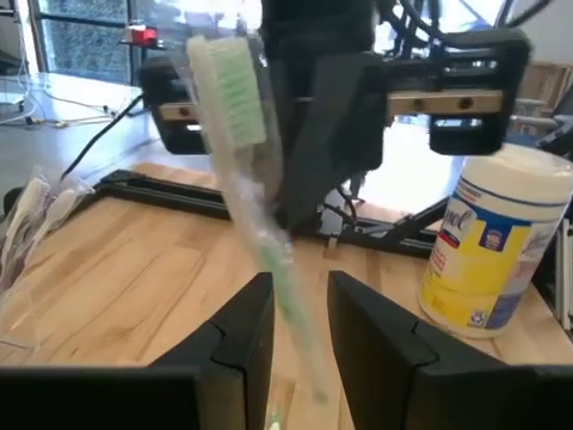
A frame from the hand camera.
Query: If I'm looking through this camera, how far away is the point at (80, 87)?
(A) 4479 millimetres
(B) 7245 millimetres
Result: A
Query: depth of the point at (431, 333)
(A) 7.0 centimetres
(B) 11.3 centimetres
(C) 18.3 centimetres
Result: A
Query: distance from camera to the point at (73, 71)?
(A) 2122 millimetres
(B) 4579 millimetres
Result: B
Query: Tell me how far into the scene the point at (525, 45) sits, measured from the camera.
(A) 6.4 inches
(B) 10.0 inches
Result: A
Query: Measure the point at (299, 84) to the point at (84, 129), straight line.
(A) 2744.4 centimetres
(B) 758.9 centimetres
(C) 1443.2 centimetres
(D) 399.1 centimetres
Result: D
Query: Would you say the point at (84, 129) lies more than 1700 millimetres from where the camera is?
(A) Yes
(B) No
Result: A
